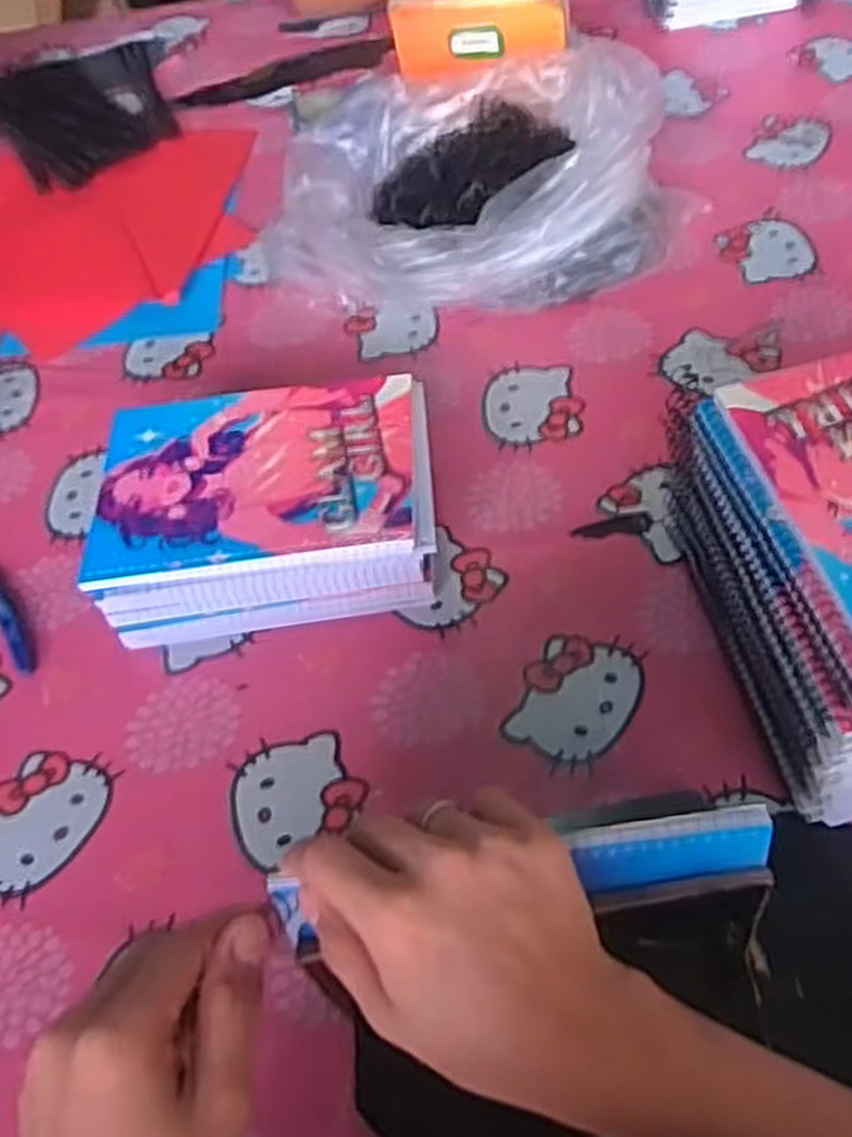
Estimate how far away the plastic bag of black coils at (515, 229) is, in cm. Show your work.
Edges: (264, 232), (653, 154)
Physical span: about 31.9 cm
Span in the image = sqrt((653 - 264)^2 + (232 - 154)^2) = 397 px
Focal length: about 990 px
Depth = focal length * physical span / span in the image = 990 * 31.9 / 397 = 79.5 cm
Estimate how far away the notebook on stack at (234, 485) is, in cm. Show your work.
Edges: (95, 506), (425, 457)
Physical span: about 20.8 cm
Span in the image = sqrt((425 - 95)^2 + (506 - 457)^2) = 334 px
Depth = focal length * physical span / span in the image = 990 * 20.8 / 334 = 61.7 cm
